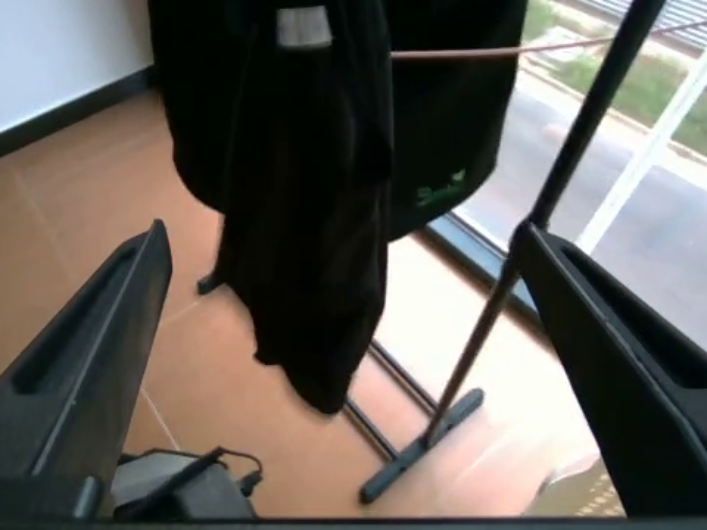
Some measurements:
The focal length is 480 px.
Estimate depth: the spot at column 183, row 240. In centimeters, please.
159.3 centimeters
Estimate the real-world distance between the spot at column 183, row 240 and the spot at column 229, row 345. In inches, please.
17.0 inches
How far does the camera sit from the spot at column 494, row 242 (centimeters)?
152.9 centimeters
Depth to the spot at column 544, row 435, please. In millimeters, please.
1276 millimeters
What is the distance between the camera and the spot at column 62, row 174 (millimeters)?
1758 millimeters
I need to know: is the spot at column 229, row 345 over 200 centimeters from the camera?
No
